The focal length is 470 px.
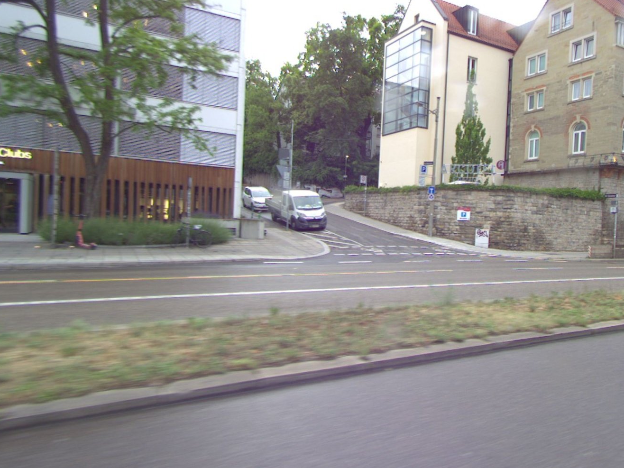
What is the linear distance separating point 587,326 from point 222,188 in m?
25.1

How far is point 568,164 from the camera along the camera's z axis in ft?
110

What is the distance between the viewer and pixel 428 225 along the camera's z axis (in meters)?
29.2

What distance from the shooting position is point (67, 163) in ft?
82.6

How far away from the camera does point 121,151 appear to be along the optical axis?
26.3 meters

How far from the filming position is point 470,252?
74.9 feet

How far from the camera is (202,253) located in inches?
683

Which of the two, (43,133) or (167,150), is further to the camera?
(167,150)

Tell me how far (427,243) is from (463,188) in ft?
17.8

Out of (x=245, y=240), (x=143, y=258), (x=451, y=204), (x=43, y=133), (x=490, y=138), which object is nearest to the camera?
(x=143, y=258)

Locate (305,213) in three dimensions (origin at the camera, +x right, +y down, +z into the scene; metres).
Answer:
(-0.34, -1.20, 27.94)

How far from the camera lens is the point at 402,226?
103ft

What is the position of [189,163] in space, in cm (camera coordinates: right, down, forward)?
(-696, -389, 2759)

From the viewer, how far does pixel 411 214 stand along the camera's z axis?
103 ft

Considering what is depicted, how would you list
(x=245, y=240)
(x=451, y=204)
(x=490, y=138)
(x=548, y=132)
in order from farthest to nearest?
(x=490, y=138), (x=548, y=132), (x=451, y=204), (x=245, y=240)

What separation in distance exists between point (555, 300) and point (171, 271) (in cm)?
960

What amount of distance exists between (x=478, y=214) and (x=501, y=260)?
9.63m

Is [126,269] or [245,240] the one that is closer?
[126,269]

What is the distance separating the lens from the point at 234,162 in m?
28.6

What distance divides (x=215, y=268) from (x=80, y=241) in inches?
278

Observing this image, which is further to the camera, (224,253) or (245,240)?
(245,240)

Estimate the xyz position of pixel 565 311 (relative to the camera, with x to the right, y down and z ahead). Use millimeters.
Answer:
(4107, 1209, 7241)

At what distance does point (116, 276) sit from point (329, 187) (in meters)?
42.0
